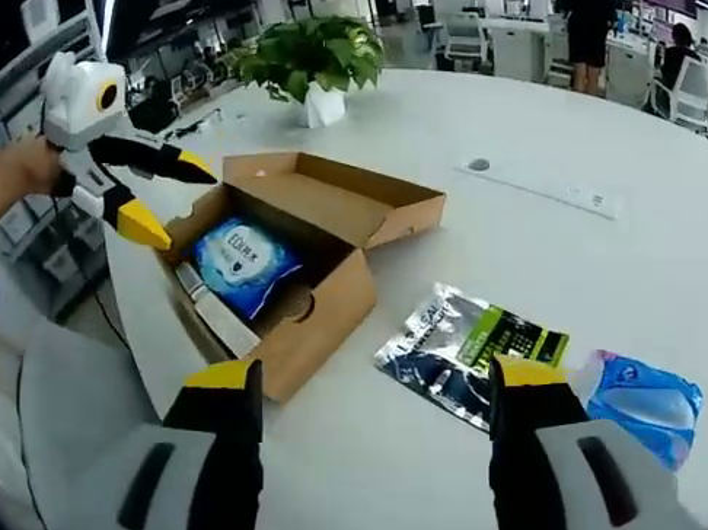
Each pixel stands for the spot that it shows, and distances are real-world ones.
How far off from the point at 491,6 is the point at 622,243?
216.15 inches

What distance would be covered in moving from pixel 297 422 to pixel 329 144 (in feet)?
1.85

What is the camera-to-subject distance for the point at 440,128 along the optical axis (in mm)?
593

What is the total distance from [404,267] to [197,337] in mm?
280

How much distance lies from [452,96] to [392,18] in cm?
572.9

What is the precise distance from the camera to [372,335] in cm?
31.2

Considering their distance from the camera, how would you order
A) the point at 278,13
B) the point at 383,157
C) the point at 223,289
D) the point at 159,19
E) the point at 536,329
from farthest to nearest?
the point at 278,13, the point at 159,19, the point at 383,157, the point at 223,289, the point at 536,329

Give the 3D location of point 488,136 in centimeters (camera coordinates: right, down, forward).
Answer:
(27.2, -25.6, 53.7)

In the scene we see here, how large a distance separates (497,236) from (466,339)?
0.15 m

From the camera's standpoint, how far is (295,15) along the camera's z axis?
481.1 centimetres

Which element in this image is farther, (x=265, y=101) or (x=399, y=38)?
(x=399, y=38)

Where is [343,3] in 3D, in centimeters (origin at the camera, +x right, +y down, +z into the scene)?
(-33.0, -533.0, 462.0)

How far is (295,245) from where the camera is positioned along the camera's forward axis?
371mm

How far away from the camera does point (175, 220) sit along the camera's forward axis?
399mm

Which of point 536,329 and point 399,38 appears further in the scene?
point 399,38

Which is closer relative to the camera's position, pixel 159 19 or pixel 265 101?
pixel 265 101

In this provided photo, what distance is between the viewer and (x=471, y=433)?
220mm

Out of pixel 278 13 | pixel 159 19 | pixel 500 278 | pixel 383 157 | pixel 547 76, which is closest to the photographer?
pixel 500 278

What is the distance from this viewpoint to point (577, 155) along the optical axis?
0.43 m

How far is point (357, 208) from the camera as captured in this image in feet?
1.36

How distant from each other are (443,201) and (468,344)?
0.18 meters

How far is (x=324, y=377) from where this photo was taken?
291 mm

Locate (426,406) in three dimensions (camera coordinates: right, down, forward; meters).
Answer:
(0.061, 0.128, 0.248)
